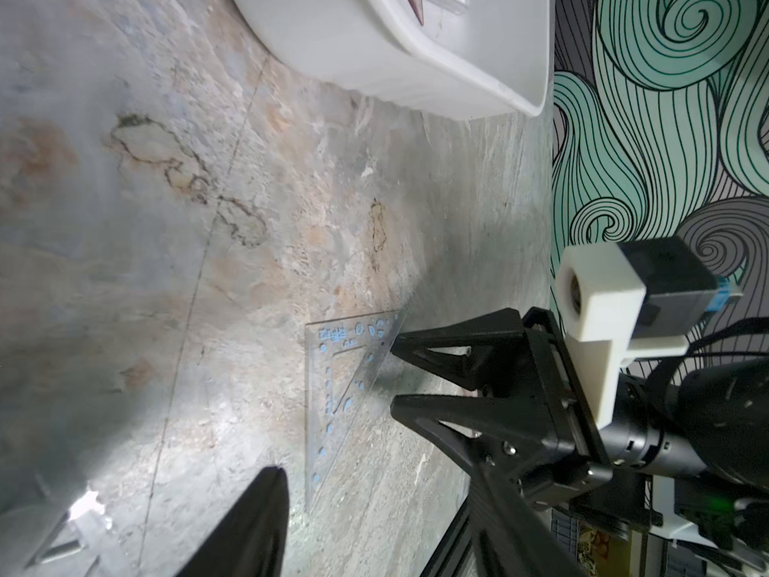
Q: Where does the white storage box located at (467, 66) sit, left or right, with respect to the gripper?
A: Right
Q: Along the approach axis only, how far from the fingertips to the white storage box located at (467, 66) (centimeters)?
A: Approximately 9.5 cm
